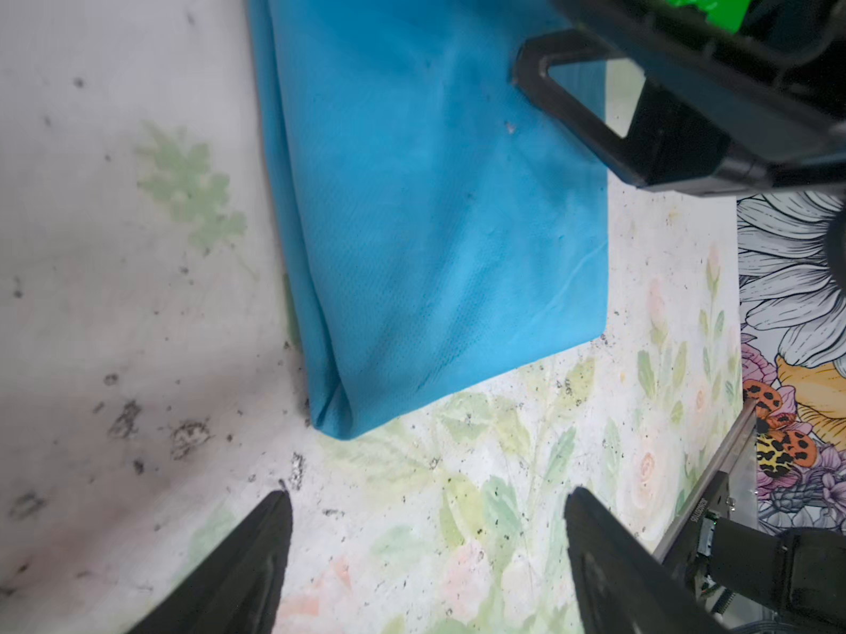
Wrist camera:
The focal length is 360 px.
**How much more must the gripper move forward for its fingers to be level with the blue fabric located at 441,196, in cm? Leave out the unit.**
8.5

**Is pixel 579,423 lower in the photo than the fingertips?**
no

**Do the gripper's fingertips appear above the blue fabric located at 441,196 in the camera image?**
no

